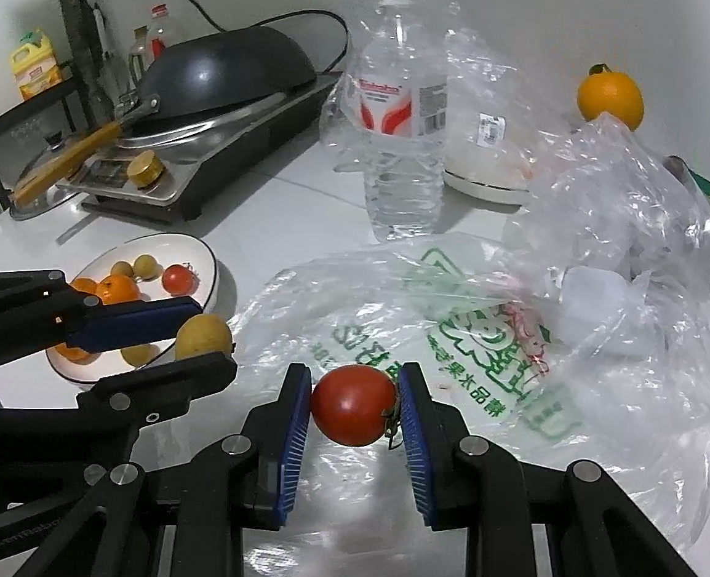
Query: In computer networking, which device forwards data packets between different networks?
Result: A router
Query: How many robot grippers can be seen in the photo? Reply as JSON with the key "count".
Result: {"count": 2}
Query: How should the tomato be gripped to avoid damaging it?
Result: Gently, with light pressure
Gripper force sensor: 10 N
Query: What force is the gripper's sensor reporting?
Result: 10 N
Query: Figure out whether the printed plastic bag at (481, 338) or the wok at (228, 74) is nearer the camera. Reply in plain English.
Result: Of the printed plastic bag at (481, 338) and the wok at (228, 74), the one nearer the lens is the printed plastic bag.
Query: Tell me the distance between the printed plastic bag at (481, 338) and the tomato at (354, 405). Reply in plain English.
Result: A string stretched from the printed plastic bag at (481, 338) to the tomato at (354, 405) would measure 17.6 cm.
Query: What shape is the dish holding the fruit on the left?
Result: The dish is round.
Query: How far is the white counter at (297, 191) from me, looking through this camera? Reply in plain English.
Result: The white counter at (297, 191) lies at roughly 43.8 cm from the camera.
